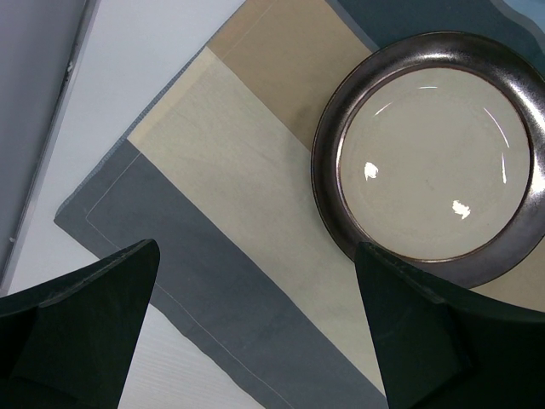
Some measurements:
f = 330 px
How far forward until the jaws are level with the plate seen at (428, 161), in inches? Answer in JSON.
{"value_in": 6}

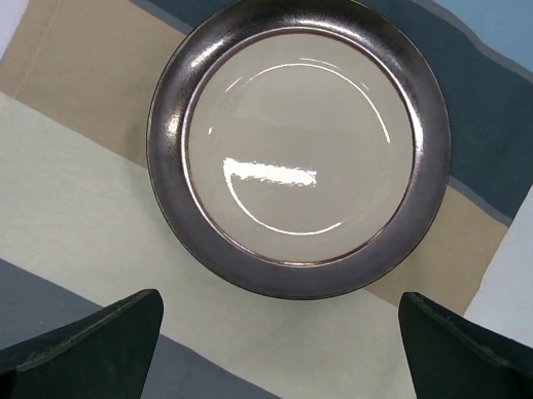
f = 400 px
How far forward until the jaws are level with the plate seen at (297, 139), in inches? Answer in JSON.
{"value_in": 7}

